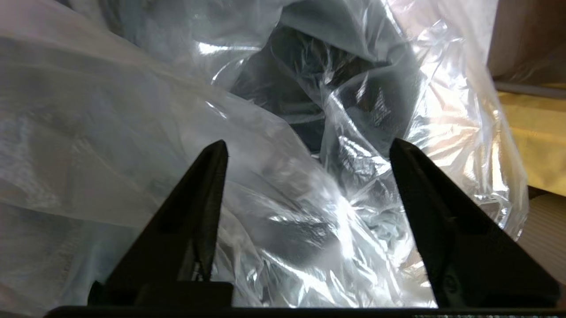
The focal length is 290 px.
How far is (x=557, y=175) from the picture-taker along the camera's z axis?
17.71 inches

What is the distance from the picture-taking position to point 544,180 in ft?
1.552

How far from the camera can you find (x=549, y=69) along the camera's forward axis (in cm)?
50.4

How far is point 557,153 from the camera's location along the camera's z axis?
43.2 centimetres

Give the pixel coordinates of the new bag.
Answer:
(283, 212)

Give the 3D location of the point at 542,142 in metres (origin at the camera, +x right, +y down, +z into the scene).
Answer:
(0.405, -0.033, 0.441)

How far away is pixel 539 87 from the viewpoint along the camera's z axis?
475 millimetres

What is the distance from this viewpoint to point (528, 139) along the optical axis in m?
0.458

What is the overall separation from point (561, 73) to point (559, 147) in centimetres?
15.5

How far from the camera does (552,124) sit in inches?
16.90

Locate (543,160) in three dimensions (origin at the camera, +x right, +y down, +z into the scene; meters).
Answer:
(0.420, -0.004, 0.455)

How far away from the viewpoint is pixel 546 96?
1.494ft
